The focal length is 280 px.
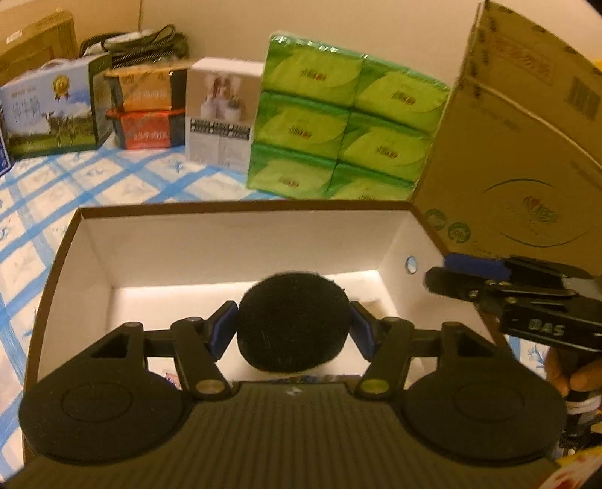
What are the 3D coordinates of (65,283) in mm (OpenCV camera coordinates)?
(-176, 35, 162)

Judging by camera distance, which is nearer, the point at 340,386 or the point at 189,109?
the point at 340,386

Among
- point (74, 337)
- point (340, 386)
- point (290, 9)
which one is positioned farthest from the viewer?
point (290, 9)

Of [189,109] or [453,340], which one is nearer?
[453,340]

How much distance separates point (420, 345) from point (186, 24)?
1466 mm

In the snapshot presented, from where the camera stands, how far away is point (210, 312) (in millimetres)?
282

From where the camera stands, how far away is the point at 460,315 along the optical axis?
226 mm

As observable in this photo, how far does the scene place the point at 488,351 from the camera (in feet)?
0.222

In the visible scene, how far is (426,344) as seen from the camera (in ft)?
0.282

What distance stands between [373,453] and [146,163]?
1.795 feet

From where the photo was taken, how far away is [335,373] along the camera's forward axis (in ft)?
0.843

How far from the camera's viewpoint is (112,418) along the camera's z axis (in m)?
0.041

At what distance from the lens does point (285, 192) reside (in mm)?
454

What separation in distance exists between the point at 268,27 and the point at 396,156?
0.849 meters

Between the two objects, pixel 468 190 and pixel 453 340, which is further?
pixel 468 190

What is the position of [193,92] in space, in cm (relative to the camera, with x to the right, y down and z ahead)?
(-16.5, -24.1, 39.9)

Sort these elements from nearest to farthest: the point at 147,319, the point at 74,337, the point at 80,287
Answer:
the point at 74,337, the point at 80,287, the point at 147,319

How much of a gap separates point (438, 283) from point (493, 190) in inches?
10.92

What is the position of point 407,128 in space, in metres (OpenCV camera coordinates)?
(0.166, -0.158, 0.362)

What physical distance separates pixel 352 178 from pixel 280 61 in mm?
207

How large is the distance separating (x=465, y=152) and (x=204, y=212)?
1.154 feet

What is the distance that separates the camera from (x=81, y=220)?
0.196 metres

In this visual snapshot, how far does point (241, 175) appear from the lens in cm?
48.4
